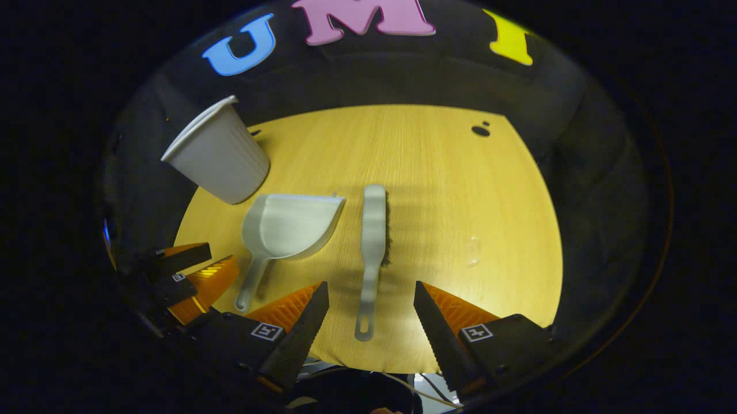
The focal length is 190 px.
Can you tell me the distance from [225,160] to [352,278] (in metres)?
0.28

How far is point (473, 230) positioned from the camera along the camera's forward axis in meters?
0.21

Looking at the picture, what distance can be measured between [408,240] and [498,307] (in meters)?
0.16

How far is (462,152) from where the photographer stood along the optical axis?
280 millimetres

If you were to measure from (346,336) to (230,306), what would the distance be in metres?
0.21

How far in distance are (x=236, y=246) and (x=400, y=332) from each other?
29.3 centimetres

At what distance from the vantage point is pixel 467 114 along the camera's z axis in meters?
0.34

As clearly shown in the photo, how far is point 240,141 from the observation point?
0.23 m

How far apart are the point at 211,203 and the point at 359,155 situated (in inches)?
14.66

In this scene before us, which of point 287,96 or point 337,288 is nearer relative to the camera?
point 337,288

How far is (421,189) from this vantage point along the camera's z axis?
0.837 feet

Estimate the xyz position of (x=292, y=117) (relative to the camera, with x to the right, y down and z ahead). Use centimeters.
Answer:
(-22.0, -30.9, 43.2)

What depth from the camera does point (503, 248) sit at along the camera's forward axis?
0.19 m

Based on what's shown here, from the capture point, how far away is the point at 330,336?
17.3 centimetres

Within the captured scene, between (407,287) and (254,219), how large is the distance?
0.867 ft

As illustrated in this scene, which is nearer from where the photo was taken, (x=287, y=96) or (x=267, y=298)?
(x=267, y=298)

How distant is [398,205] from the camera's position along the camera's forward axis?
0.25 metres

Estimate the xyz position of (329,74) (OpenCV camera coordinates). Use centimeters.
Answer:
(-8.7, -33.5, 28.3)

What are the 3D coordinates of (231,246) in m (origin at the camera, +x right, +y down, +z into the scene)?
(-0.246, 0.070, 0.254)

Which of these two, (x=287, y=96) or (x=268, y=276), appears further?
(x=287, y=96)

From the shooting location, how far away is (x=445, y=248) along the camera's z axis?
207mm
